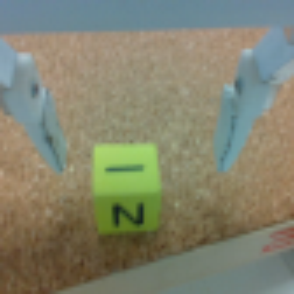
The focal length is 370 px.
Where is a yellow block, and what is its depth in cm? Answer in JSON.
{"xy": [127, 187], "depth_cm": 18.6}
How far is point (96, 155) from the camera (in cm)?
19.7
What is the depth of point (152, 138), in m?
0.264
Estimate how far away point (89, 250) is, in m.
0.201
